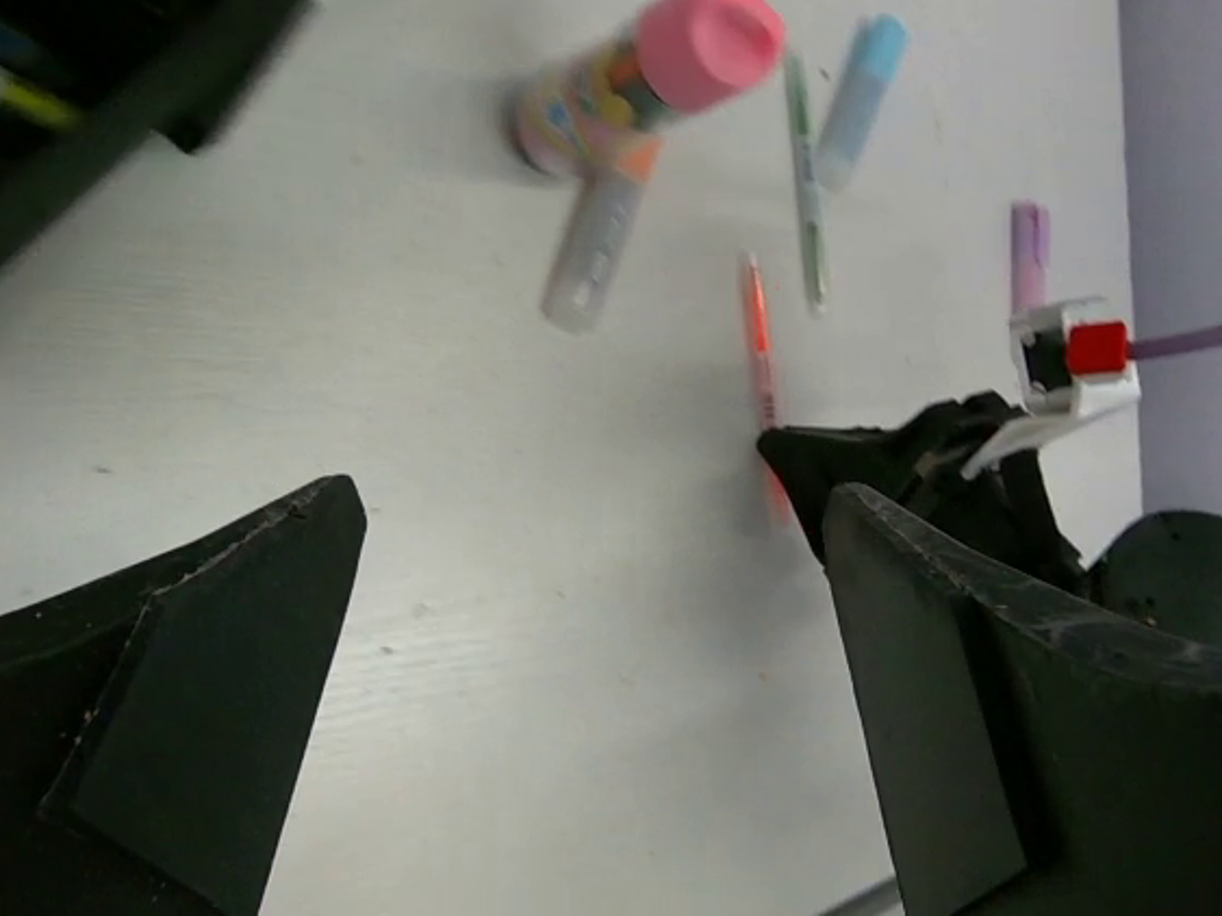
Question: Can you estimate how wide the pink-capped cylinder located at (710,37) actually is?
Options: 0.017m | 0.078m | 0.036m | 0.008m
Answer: 0.036m

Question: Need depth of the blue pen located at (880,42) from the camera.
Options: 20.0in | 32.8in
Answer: 20.0in

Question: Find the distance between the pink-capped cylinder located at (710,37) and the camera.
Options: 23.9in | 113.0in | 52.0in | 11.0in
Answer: 11.0in

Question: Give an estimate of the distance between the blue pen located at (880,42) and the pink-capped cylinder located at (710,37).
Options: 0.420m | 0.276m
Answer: 0.276m

